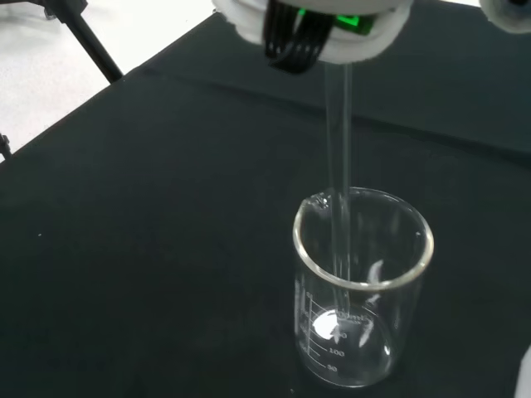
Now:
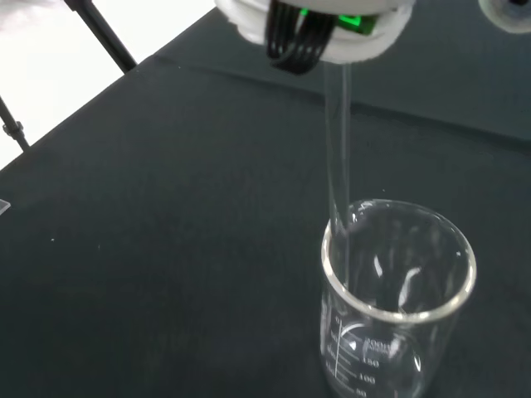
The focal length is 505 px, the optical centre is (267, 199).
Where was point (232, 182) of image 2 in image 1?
[214, 182]
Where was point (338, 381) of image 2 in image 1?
[310, 357]
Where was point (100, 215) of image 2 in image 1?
[86, 213]
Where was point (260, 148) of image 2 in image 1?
[241, 152]
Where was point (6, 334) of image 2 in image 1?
out of view
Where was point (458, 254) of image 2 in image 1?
[417, 233]
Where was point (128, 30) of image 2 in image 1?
[115, 50]
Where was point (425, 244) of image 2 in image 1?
[389, 227]
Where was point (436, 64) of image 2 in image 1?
[408, 76]
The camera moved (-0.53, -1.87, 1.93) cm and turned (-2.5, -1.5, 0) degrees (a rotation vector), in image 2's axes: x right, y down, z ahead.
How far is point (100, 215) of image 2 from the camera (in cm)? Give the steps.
Match in image 1: (86, 213)
Lens distortion: small
Corrected for the turn = (86, 213) rotated by (2.5, 1.5, 0) degrees = (101, 191)
Shift in y = 191 - 215 = -24 px
Pixels from centre = 191 - 199 = -8 px
Depth = (focal length · move down - pixels from centre · move ahead) / shift = (505 · (-1.87) - (-8) · 1.93) / (-24) = (-944.35 - (-15.44)) / (-24) = -928.91 / (-24) = 38.7 cm
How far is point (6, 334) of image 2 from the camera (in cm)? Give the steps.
Match in image 1: out of view, so can't triangulate
Estimated depth ≈ 31.8 cm
